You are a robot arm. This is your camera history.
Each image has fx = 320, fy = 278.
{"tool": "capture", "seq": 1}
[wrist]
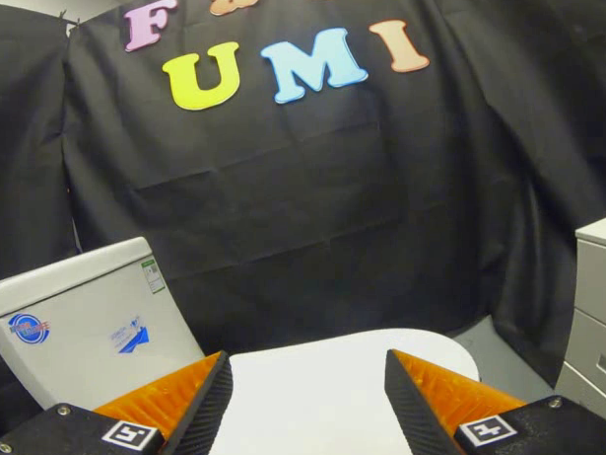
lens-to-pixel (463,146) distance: 1.120 meters
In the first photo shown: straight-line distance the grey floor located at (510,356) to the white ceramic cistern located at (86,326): 1.174 meters
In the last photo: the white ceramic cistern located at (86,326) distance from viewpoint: 0.355 meters
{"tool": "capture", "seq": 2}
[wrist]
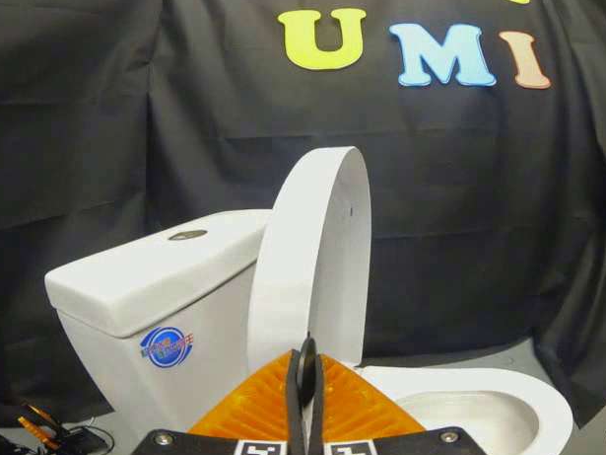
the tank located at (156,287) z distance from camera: 0.206 meters
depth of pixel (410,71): 1.012 meters
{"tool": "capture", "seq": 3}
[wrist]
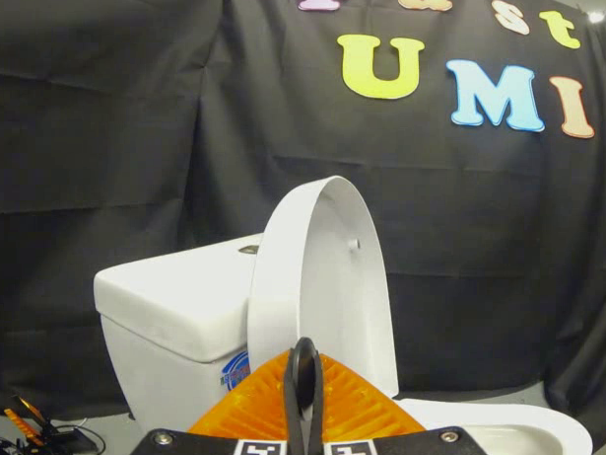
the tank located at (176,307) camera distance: 0.154 meters
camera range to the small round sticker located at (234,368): 0.163 meters
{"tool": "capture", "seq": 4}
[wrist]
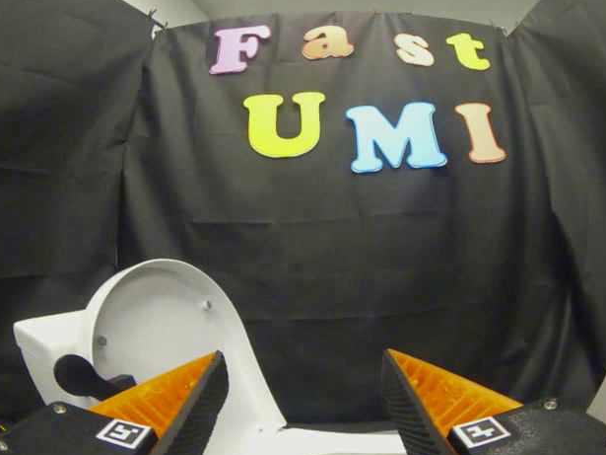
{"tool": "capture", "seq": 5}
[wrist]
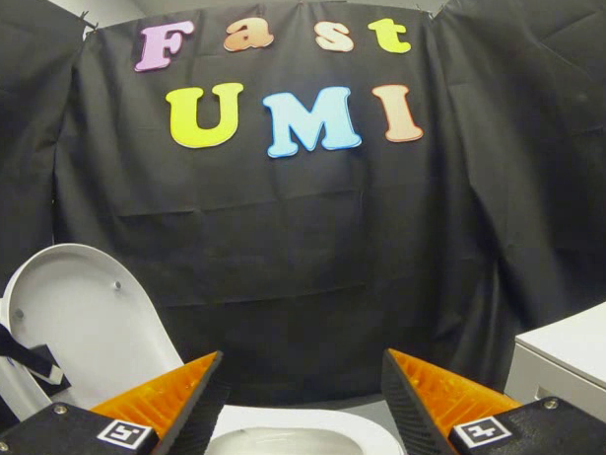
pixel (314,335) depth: 1.157 meters
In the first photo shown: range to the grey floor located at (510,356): 0.855 meters
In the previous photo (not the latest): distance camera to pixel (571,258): 0.818 meters
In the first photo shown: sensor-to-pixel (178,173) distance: 1.146 meters
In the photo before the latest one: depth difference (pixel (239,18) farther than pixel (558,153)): 0.491 meters
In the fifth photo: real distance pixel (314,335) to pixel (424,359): 0.512 meters
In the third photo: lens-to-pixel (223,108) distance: 1.024 meters
